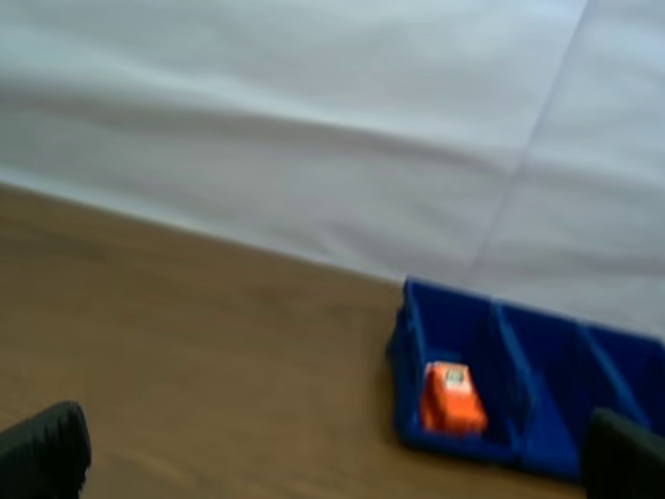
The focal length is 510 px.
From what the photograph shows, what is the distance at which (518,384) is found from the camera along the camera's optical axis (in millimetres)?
441

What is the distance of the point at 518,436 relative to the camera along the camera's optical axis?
16.74 inches

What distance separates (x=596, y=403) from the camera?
48.0 cm

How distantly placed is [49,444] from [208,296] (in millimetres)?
473

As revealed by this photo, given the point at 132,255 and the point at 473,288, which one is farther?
the point at 473,288

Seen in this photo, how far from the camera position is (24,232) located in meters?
0.567

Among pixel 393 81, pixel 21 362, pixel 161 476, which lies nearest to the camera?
pixel 161 476

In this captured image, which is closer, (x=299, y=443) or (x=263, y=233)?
(x=299, y=443)

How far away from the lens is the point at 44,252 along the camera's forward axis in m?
0.546

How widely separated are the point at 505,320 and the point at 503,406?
11.9 centimetres

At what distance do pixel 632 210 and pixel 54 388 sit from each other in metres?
0.649

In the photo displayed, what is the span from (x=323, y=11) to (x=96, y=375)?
42.2 cm

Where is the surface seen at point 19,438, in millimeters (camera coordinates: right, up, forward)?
(-51, -31, 81)

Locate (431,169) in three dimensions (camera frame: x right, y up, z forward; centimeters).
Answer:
(11.7, 9.5, 60.7)

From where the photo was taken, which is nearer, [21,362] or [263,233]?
[21,362]

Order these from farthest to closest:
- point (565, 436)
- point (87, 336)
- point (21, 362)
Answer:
point (565, 436), point (87, 336), point (21, 362)

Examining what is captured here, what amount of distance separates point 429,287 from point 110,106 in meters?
0.426

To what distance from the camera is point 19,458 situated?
0.081 metres

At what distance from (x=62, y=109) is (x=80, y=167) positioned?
73 mm

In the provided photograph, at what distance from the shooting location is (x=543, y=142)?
589 millimetres

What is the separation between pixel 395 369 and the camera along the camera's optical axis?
19.69 inches

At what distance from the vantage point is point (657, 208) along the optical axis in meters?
0.622

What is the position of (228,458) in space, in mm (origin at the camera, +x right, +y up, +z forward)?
(-79, -160, 386)
